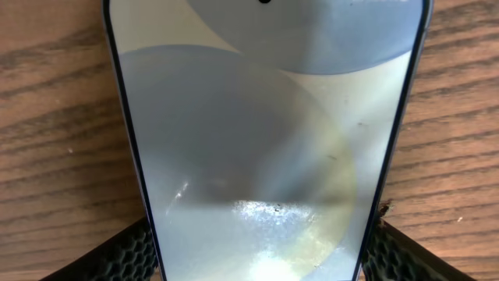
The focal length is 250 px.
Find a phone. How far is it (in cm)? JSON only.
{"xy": [263, 82], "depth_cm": 6.3}
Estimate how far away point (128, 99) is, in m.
0.065
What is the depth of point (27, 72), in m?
0.071
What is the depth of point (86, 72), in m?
0.071
